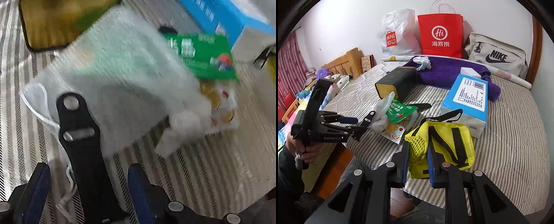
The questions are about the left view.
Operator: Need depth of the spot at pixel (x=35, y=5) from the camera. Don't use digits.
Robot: twelve centimetres
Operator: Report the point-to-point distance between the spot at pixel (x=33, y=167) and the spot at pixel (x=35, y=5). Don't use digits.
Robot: twelve centimetres
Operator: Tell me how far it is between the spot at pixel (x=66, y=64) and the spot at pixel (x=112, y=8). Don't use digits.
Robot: six centimetres
